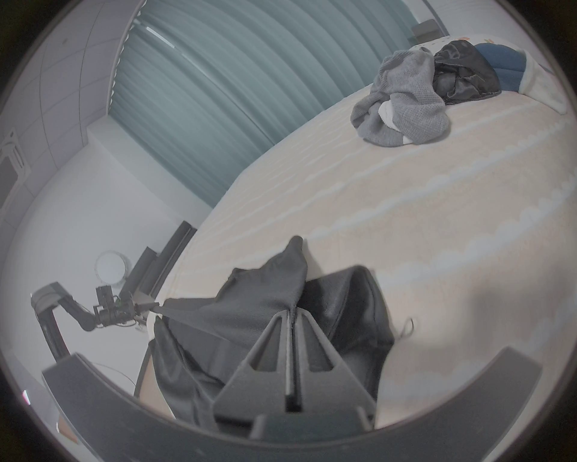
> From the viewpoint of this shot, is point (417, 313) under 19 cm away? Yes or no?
yes
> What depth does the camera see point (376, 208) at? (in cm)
15.0 cm
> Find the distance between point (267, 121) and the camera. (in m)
1.264 m
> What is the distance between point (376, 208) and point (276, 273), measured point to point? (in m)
0.127 m
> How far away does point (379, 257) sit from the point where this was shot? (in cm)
11.9 cm
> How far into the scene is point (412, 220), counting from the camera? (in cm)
11.4 cm
